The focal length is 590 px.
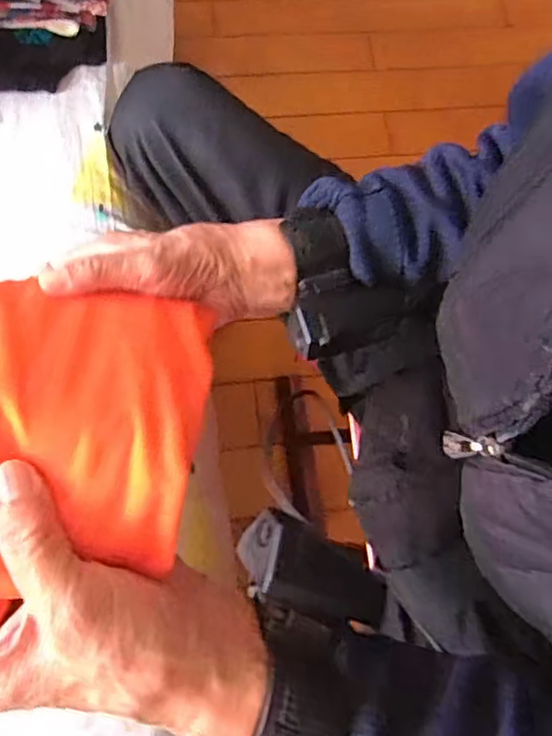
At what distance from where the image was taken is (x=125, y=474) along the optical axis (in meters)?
0.283

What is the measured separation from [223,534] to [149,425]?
1.019 ft

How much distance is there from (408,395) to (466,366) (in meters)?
0.181

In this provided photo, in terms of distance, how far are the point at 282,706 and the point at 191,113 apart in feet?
1.307

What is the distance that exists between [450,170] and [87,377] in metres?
0.251

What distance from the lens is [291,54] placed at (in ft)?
3.354

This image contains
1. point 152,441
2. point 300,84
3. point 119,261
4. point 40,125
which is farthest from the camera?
point 300,84

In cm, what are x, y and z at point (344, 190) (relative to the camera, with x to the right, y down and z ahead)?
(4.2, -11.4, 36.6)

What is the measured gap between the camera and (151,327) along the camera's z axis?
33.3 cm

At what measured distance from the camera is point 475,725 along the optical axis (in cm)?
33.6

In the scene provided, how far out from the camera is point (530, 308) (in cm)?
22.7

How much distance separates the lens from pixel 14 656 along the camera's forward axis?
0.908ft

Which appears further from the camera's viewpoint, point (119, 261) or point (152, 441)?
point (119, 261)

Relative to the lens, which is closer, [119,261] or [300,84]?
[119,261]

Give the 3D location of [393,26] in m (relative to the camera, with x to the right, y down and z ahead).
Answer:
(0.237, -0.672, 1.058)

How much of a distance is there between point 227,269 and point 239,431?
0.609 meters

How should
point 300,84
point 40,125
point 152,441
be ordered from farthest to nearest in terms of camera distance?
point 300,84 → point 40,125 → point 152,441

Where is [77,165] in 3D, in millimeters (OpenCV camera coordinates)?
(-200, -200, 539)

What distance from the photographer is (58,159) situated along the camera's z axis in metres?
0.537

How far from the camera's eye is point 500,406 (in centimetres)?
26.2

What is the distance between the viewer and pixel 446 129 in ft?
3.386

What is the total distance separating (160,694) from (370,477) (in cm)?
24.3
